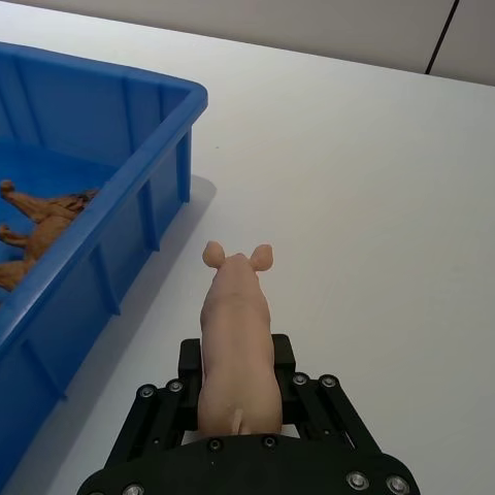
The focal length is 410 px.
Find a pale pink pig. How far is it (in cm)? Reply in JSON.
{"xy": [236, 330], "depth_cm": 15.0}
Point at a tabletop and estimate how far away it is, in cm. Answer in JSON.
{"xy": [432, 228], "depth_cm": 26.7}
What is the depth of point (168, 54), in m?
0.427
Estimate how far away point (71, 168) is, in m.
0.282
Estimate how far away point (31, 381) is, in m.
0.146
